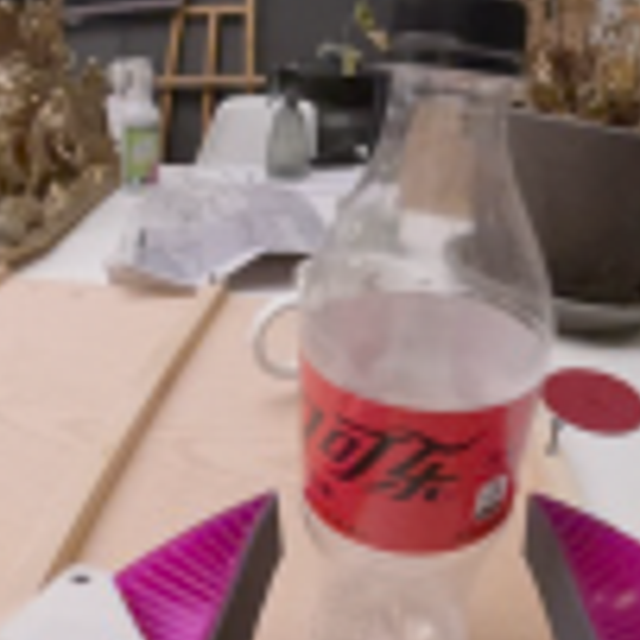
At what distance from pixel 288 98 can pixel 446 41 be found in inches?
35.85

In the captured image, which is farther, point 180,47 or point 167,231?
point 180,47

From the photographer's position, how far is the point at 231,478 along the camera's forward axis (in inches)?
12.43

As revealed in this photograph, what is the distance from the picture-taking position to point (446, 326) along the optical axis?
10.8 cm

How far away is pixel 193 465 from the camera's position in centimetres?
32.4

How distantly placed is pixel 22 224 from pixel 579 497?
0.62 metres

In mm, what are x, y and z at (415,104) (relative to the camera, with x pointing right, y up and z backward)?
(19, 45, -109)

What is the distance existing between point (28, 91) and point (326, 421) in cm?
77.7

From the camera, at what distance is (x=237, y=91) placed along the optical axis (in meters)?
2.37

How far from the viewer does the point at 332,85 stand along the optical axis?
1982mm

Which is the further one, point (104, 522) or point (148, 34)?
point (148, 34)

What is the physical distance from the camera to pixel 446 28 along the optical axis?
96 millimetres

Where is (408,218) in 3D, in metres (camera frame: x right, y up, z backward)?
(0.018, 0.021, -0.111)

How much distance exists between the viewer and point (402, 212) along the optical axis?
11.2 cm

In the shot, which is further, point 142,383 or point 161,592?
point 142,383

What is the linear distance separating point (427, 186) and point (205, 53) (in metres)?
2.57

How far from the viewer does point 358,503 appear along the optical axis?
130 millimetres

